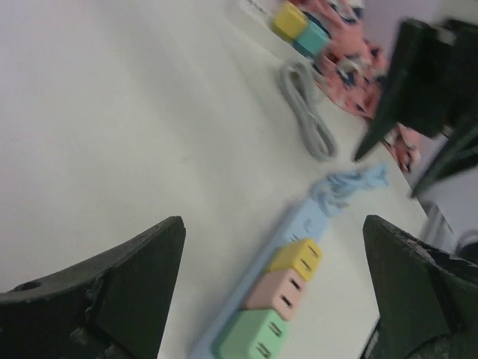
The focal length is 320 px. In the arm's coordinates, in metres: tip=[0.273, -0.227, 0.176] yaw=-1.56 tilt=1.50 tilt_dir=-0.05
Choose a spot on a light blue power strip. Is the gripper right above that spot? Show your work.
Light blue power strip: pixel (306, 221)
Spot straight below the gripper: (146, 296)
Offset right in the image ≈ 0.159 m
Offset up in the image ≈ 0.107 m
Image right, in the arm's axes = (cos(yaw), sin(yaw)) = (cos(-1.56), sin(-1.56)) = (0.011, -1.000)
Image up, in the arm's axes = (-sin(yaw), cos(yaw)) = (1.000, 0.011)
Move = offset right * image right + offset up * image up = 0.159 * (0.011, -1.000) + 0.107 * (1.000, 0.011) = (0.109, -0.158) m
New position = tip + move = (0.273, -0.227) + (0.109, -0.158) = (0.382, -0.385) m
Distance to move = sqrt(0.109^2 + (-0.158)^2) = 0.192 m
Lined up (within 0.02 m)? 0.192 >= 0.02, so no
